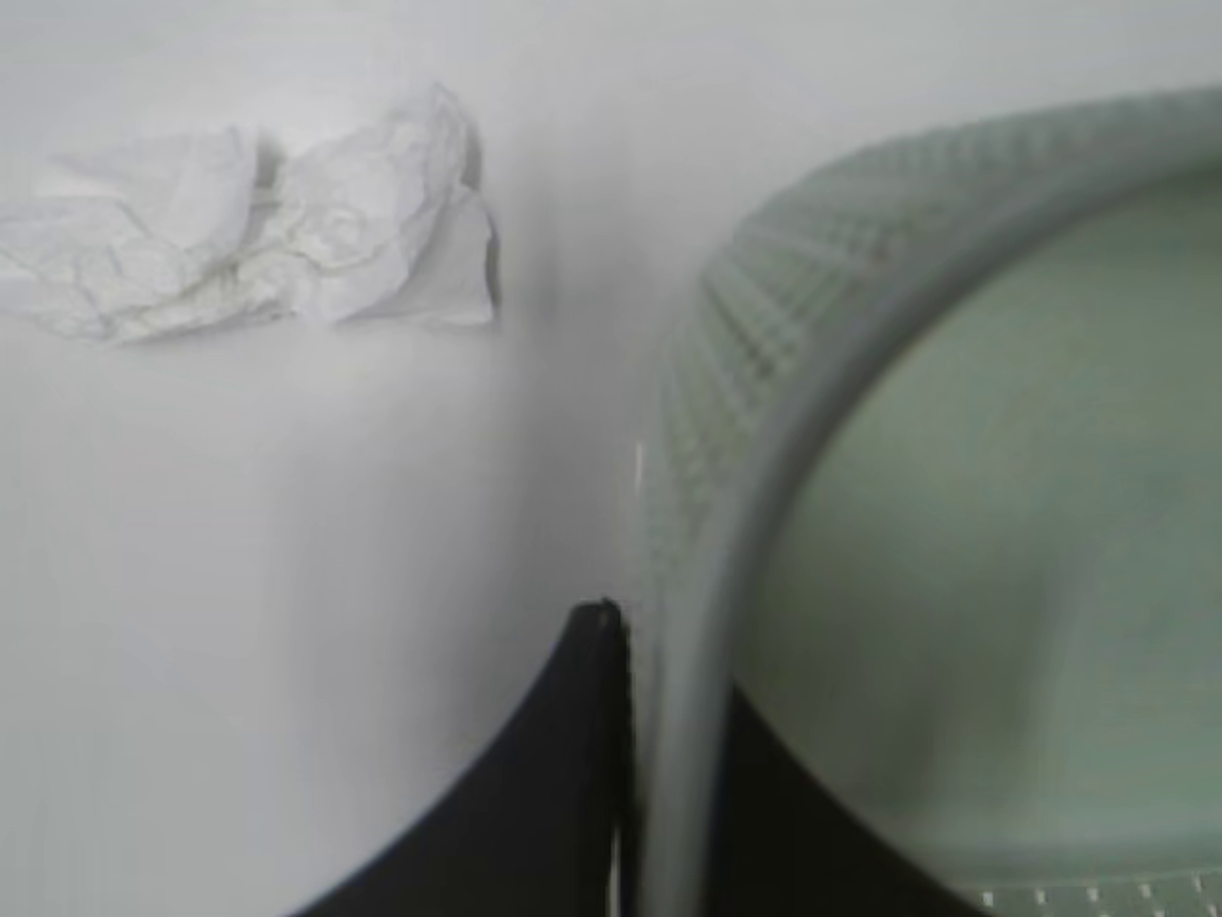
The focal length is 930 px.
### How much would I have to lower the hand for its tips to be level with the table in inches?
3.8 in

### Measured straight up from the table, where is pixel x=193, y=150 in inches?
0.6 in

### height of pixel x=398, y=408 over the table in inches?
0.0 in

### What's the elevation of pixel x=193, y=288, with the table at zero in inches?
0.7 in

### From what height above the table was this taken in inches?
8.1 in

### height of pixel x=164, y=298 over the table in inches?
0.8 in

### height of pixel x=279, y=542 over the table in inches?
0.0 in

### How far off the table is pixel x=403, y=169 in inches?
1.0 in

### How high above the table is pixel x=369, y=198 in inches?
0.8 in

